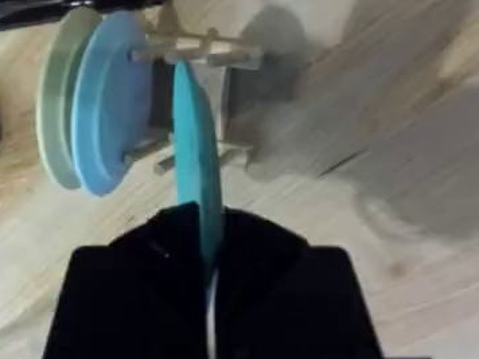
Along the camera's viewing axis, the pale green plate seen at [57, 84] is 26.1 centimeters out.
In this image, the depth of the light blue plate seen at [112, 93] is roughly 27.6 centimeters.
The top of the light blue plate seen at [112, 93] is 12.0 centimeters above the tabletop.
